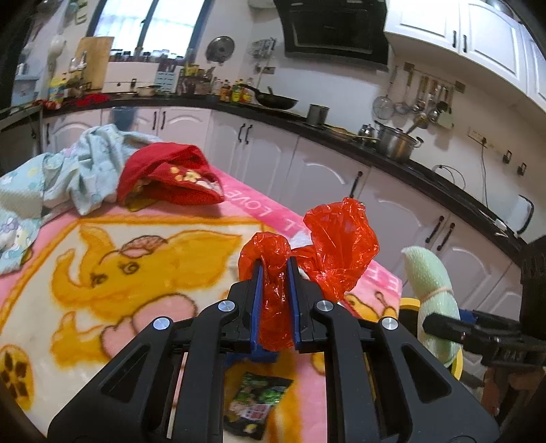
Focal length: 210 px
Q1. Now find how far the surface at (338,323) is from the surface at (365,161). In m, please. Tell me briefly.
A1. About 0.857 meters, straight-line.

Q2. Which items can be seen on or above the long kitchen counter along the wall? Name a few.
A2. A frying pan, a metal pot, hanging utensils and a cutting board

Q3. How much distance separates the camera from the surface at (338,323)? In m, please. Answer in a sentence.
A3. I'd say 0.067 meters.

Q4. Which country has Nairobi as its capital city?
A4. Nairobi is the capital of Kenya.

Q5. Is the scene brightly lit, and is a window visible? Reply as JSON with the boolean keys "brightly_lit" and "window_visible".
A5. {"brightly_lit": true, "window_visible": true}

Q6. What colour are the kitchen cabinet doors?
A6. The cabinet doors are white.

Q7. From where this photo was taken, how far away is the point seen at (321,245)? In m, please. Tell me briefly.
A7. About 0.137 meters.

